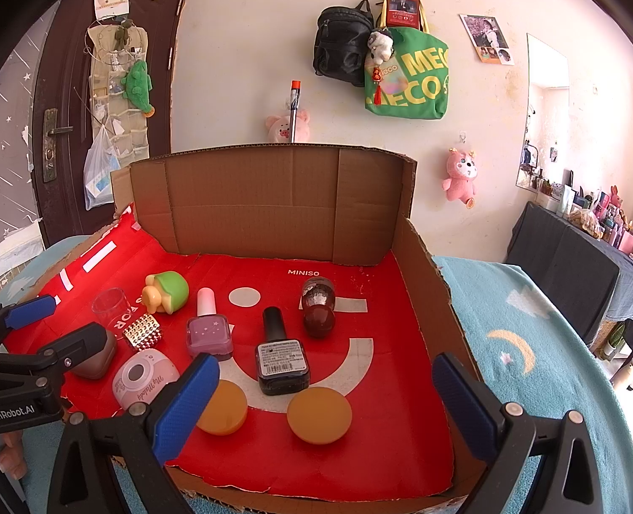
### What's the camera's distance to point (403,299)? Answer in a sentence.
Measured from the camera, point (403,299) is 0.217m away.

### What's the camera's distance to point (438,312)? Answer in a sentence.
Measured from the camera, point (438,312) is 0.145m away.

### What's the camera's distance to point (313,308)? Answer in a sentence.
Measured from the camera, point (313,308) is 0.203m away.

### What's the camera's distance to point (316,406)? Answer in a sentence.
Measured from the camera, point (316,406) is 0.129m away.

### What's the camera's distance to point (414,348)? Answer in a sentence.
Measured from the camera, point (414,348) is 0.167m away.

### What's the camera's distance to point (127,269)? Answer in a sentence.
Measured from the camera, point (127,269) is 0.254m away.

